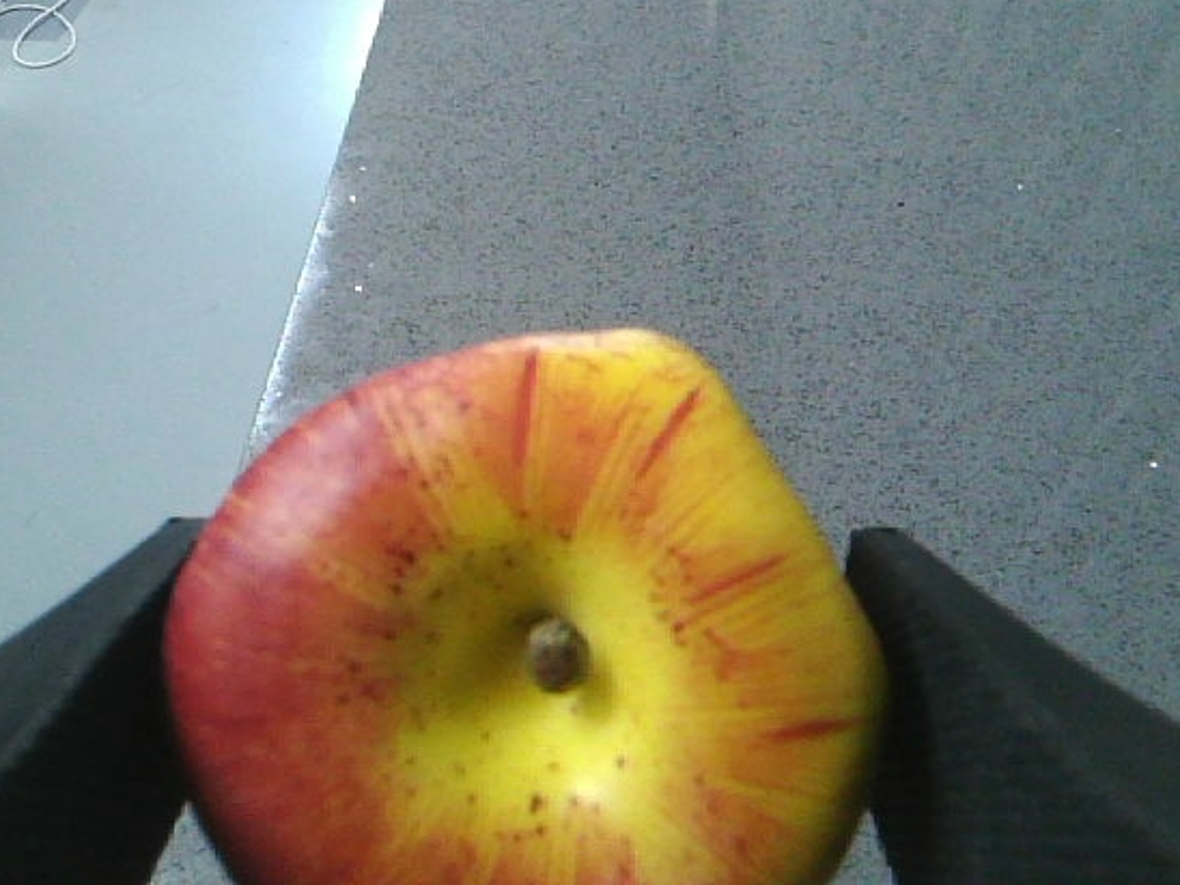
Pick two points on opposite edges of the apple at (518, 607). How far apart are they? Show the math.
Real size ≈ 6.2 cm
Opposite edges: (171, 607), (858, 607)
Apparent size = 858 - 171 = 687 px
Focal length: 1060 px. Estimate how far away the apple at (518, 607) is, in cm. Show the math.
Depth = focal length × real size / apparent size = 1060 × 6.2 / 687 = 9.6 cm
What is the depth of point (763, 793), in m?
0.089
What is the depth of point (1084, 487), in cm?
53.0
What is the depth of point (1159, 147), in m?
0.713
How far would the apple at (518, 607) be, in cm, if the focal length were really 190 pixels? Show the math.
Depth = focal length × real size / apparent size = 190 × 6.2 / 687 = 1.7 cm
